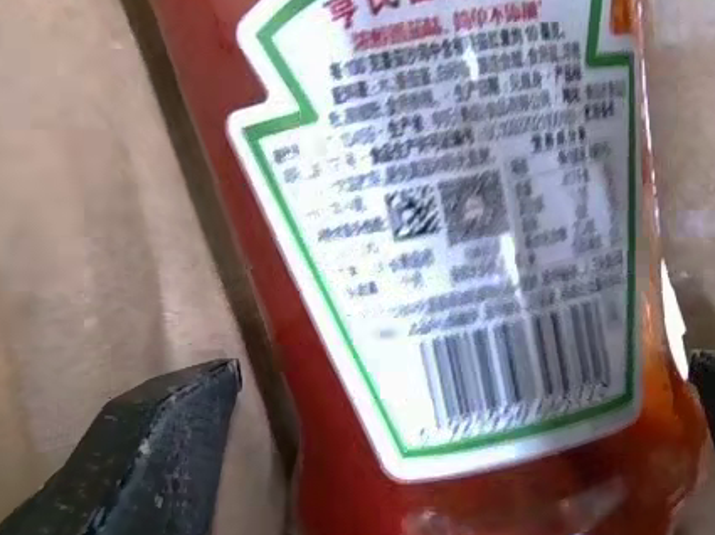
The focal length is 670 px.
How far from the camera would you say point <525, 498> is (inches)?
Roughly 3 inches from the viewpoint.

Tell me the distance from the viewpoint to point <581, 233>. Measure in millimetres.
Approximately 81 millimetres.

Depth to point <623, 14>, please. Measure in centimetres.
It's about 8 centimetres away.

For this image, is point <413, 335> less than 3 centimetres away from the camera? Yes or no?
no

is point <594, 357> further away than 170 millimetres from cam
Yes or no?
no

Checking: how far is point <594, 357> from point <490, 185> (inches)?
Looks like 1 inch.

